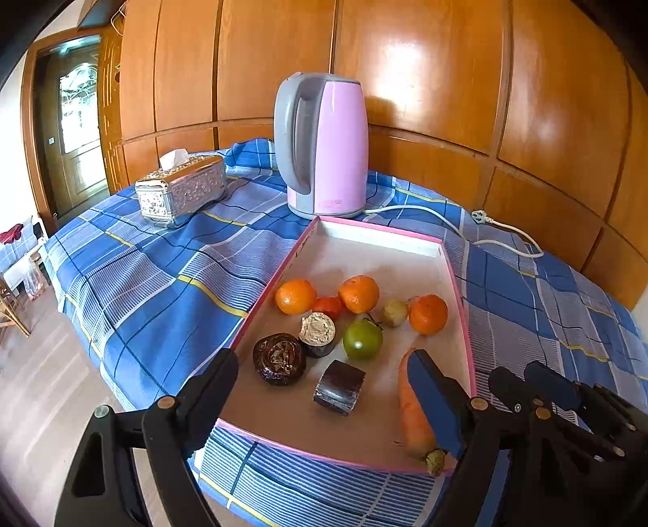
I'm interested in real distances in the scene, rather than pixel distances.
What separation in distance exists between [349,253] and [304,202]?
127mm

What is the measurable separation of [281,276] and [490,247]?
387 millimetres

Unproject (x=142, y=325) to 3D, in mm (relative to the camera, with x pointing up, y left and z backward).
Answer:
(-46, 194, -216)

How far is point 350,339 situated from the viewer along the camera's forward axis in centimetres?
19.3

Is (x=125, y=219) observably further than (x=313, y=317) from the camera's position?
Yes

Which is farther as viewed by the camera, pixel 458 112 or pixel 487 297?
pixel 458 112

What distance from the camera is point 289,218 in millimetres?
419

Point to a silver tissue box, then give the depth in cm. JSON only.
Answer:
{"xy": [182, 191], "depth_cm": 37.6}

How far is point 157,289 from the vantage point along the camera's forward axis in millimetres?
262

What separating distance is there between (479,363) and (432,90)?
0.52 metres

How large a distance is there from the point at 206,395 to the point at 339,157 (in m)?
0.36

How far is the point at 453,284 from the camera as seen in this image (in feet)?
0.82

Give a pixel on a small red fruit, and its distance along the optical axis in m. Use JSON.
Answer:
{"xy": [329, 307], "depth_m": 0.221}

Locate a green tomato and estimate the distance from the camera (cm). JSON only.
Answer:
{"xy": [363, 339], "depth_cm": 19.2}

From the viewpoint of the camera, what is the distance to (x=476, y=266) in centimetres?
33.2

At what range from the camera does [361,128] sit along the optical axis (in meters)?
0.34

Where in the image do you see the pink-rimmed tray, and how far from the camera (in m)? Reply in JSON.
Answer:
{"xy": [384, 260], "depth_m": 0.325}

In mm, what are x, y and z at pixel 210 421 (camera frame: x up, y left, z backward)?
(-52, 41, -76)

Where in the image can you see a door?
[77,122]

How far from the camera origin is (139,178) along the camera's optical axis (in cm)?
90.1

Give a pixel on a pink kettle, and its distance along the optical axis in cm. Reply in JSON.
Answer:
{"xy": [324, 146], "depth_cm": 32.8}

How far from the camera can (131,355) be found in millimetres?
188

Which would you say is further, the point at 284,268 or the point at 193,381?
the point at 284,268
